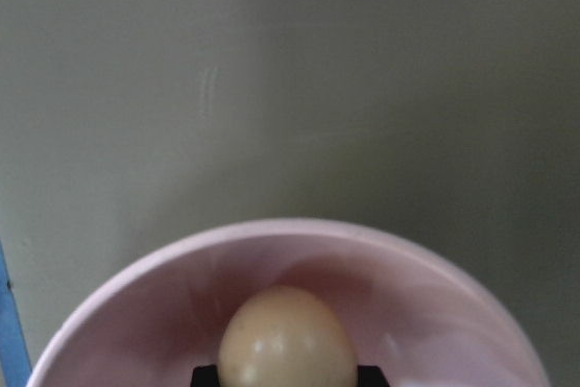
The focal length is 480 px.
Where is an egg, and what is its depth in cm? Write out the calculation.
Location: (286, 365)
Edge pixels: (219, 378), (356, 378)
Apparent size = 356 - 219 = 137 px
Physical size: about 3.9 cm
Depth = focal length * physical size / apparent size = 480 * 3.9 / 137 = 13.7 cm
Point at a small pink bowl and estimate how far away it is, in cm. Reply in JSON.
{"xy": [460, 365], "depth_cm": 13.6}
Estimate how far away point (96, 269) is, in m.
0.16
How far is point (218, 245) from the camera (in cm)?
12.0
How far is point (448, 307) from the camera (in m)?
0.13
